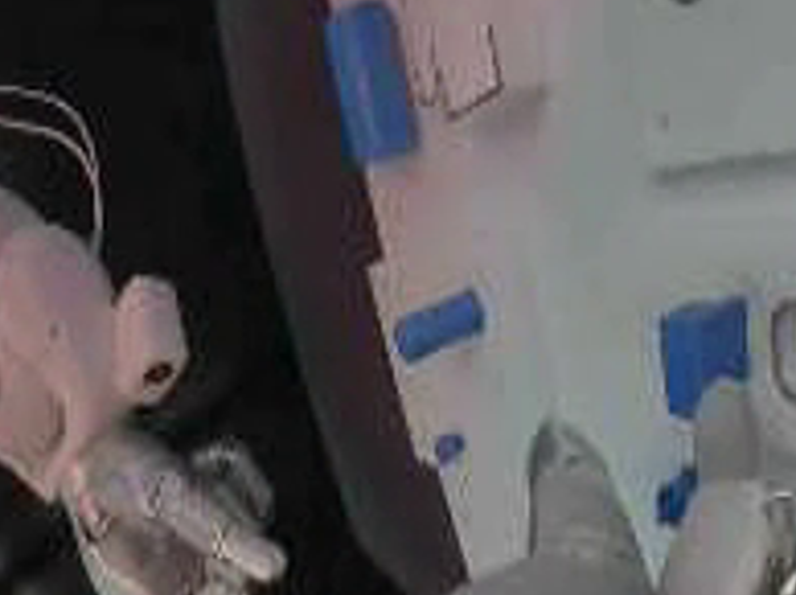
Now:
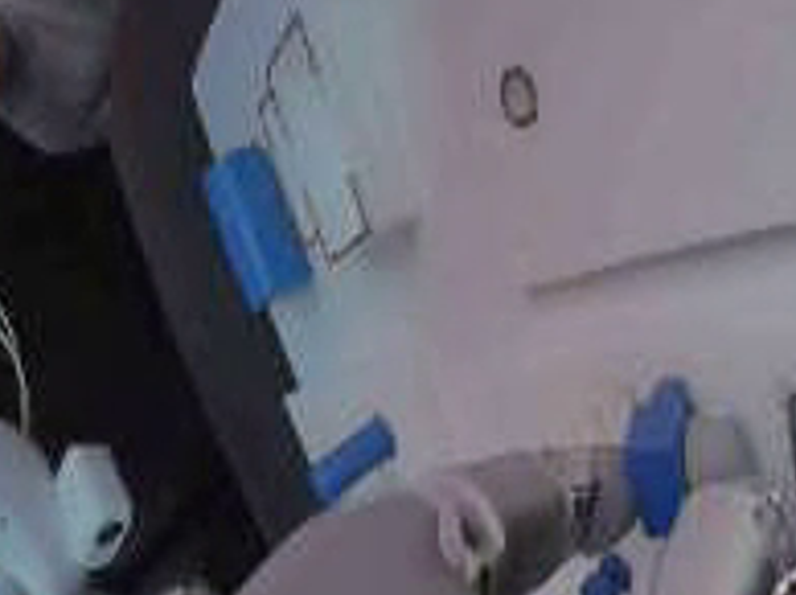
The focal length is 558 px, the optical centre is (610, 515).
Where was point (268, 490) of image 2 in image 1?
[330, 367]
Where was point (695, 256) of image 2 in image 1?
out of view
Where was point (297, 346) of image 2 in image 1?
[390, 212]
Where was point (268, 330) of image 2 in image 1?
[362, 191]
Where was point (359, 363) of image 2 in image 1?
[459, 230]
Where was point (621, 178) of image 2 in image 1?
[782, 68]
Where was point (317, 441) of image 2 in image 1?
[397, 304]
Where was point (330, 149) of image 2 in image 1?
[472, 1]
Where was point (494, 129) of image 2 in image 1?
[653, 3]
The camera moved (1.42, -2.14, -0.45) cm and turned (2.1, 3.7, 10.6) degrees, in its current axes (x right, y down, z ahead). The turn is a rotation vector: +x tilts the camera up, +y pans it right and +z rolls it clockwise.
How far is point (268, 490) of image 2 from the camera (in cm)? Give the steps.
Same point in image 1: (330, 367)
Lens distortion: too large to triangulate
Estimated depth ≈ 45.4 cm
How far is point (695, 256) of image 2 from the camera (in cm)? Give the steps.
Same point in image 1: out of view, so can't triangulate
Estimated depth ≈ 12.2 cm
